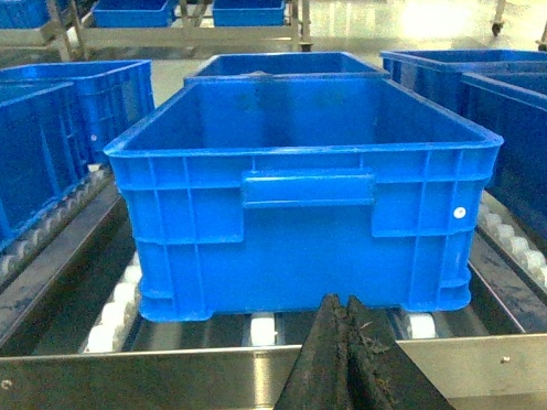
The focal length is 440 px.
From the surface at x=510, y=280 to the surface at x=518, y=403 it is 13.3 cm.
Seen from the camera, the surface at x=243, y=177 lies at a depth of 33.8 cm.
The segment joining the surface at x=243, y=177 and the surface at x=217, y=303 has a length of 13.3 cm.
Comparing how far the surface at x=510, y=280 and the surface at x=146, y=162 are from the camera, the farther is the surface at x=510, y=280.
